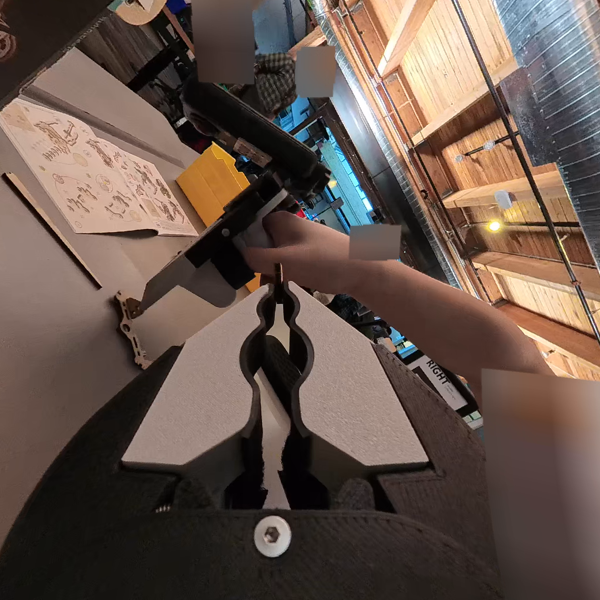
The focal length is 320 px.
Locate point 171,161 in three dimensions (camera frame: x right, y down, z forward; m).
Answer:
(-0.272, -0.290, 0.671)

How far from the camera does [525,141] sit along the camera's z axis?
2565 mm

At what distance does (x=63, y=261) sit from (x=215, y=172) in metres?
0.421

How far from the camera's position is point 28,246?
0.218m

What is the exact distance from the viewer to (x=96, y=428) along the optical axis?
0.224 ft

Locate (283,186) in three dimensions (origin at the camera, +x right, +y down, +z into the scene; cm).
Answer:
(-1.4, -9.0, 26.0)

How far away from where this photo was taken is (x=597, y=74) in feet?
6.648

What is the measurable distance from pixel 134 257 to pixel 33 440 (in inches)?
8.73

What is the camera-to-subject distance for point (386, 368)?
8.8cm

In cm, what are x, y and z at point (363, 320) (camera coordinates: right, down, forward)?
(51.1, 16.8, 264.4)

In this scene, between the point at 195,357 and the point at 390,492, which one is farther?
the point at 195,357

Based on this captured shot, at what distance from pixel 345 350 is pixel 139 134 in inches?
25.21

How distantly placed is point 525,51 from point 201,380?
3015mm

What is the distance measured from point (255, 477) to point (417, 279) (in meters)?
0.250

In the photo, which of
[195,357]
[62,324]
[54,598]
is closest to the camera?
[54,598]

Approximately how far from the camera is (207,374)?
0.084 meters

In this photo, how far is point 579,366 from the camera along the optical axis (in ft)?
15.270

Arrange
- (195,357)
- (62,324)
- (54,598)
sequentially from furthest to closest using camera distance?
(62,324)
(195,357)
(54,598)

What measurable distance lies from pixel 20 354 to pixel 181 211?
424 mm

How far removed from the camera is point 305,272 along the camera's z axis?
0.273m

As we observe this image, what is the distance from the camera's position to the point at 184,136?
13.097 ft

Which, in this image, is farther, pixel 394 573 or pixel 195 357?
pixel 195 357
